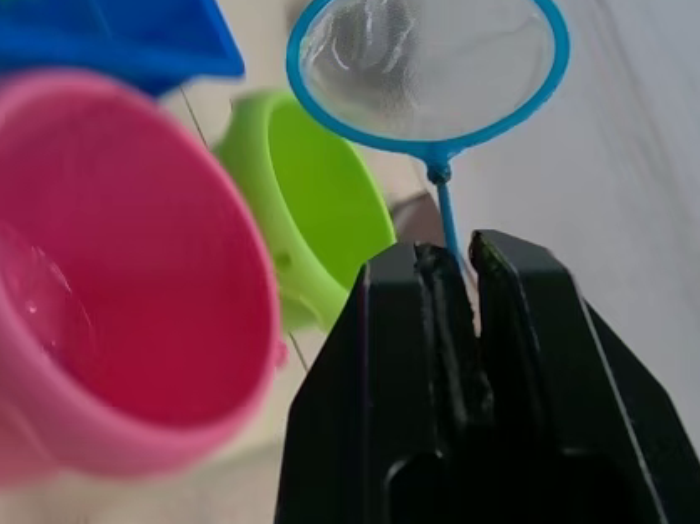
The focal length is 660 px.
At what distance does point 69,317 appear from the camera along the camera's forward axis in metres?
0.243

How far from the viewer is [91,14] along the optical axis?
1.086ft

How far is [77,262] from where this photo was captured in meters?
0.242

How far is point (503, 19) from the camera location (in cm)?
17.5

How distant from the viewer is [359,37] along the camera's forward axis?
0.589 feet

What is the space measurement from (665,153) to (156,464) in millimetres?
635

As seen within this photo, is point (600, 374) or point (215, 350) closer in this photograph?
point (600, 374)

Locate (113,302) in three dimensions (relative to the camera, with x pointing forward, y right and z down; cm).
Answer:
(24.6, -8.8, 1.5)

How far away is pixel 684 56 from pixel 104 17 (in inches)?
20.53

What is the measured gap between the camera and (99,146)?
0.212m

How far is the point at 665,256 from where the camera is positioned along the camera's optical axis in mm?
675

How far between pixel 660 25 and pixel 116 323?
1.906 feet

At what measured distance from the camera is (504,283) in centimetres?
7.1

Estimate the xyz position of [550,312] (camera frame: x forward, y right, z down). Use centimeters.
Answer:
(6.7, 2.1, 0.5)

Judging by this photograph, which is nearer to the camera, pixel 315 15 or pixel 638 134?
pixel 315 15

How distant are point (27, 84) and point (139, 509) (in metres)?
0.160

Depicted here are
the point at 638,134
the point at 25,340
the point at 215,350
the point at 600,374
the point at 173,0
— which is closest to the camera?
the point at 600,374

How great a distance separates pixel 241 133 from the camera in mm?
312

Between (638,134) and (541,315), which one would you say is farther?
(638,134)

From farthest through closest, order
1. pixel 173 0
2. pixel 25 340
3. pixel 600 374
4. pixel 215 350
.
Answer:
pixel 173 0, pixel 215 350, pixel 25 340, pixel 600 374

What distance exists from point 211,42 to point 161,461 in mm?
210

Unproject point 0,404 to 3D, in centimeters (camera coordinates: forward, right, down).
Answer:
(15.9, -8.3, 3.4)

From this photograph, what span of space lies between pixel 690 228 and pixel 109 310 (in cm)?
61.0
